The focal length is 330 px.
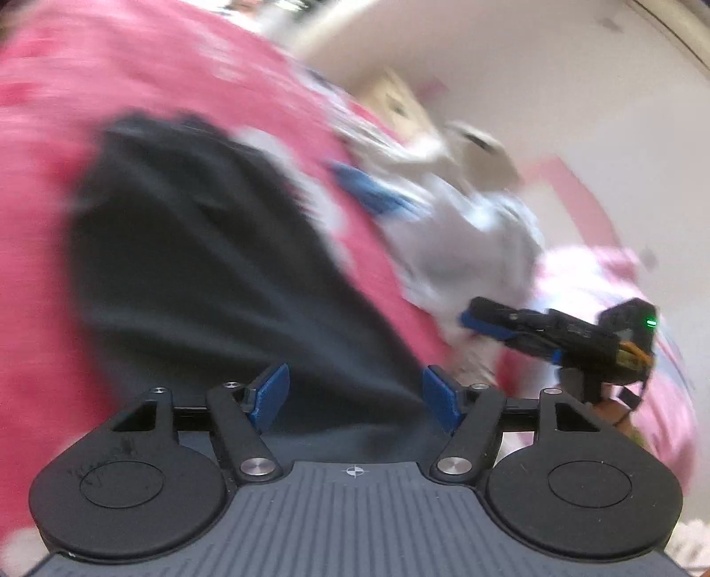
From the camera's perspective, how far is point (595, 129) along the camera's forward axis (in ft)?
3.583

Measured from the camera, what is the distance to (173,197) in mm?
227

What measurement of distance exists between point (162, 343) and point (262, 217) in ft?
0.520

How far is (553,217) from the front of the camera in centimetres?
124.0

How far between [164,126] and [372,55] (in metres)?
1.454

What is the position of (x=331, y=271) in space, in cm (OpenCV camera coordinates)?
(-2.8, -2.1, 35.4)

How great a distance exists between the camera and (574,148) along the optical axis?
1.179 metres

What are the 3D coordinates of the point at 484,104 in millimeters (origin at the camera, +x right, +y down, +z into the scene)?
(622, -917, 1357)

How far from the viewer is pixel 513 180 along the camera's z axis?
0.607 meters

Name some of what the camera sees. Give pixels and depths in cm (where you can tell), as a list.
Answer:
- black garment [213, 266]: 23.7 cm
- pink garment [590, 284]: 79.5 cm
- pink flowered blanket [40, 142]

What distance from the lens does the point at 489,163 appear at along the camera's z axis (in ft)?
1.993

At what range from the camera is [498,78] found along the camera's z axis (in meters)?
1.309

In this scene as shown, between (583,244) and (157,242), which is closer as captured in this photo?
(157,242)

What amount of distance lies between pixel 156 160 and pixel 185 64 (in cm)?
22.2

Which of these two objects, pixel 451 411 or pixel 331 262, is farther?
pixel 331 262

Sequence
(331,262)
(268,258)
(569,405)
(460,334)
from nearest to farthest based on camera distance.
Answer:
(569,405), (268,258), (331,262), (460,334)

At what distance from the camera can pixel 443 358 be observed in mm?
549

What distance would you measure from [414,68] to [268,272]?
1.592 meters
